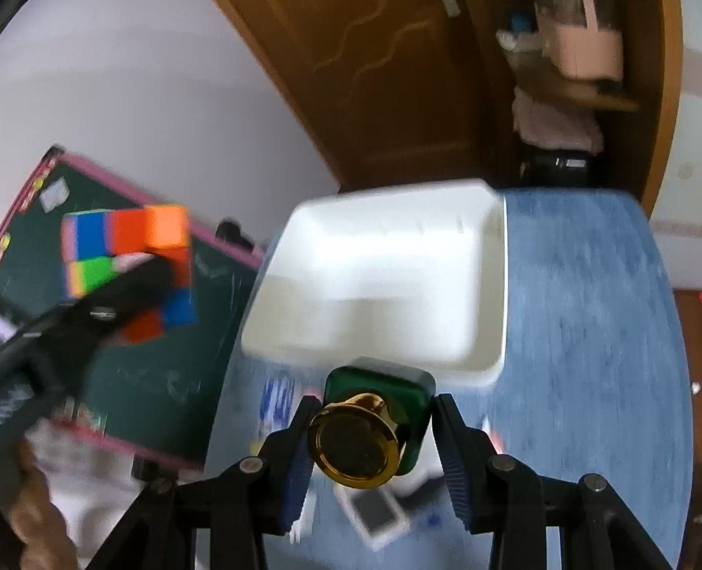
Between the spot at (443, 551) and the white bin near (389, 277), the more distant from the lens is the white bin near (389, 277).
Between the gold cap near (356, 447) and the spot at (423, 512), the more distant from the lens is the spot at (423, 512).
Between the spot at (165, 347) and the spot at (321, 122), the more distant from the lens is the spot at (321, 122).
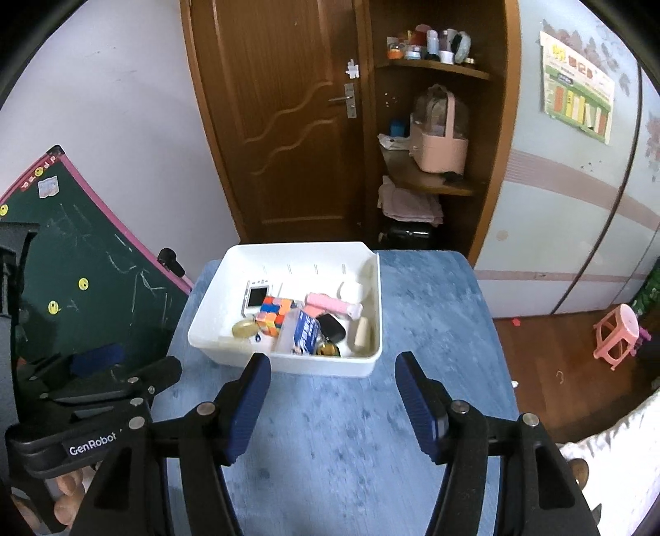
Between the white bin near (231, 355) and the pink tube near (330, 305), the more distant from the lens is the pink tube.
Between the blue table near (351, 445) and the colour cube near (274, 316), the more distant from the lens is the colour cube.
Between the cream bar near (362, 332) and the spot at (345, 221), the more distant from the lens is the spot at (345, 221).
